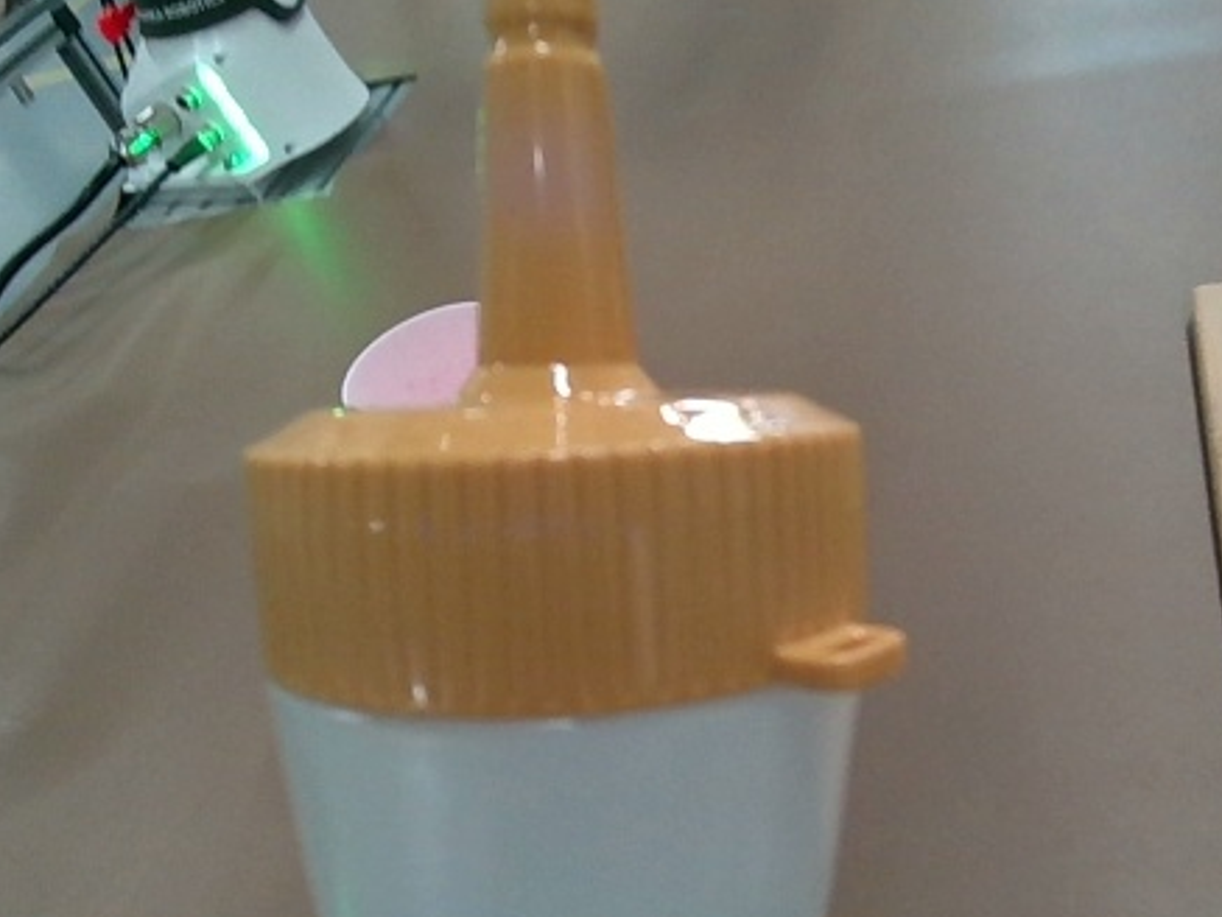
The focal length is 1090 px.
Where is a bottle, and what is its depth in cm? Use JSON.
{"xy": [571, 650], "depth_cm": 7.5}
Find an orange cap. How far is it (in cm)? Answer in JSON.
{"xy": [571, 543], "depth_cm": 7.3}
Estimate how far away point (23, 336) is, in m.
0.807
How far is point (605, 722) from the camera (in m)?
0.077
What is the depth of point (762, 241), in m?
0.639
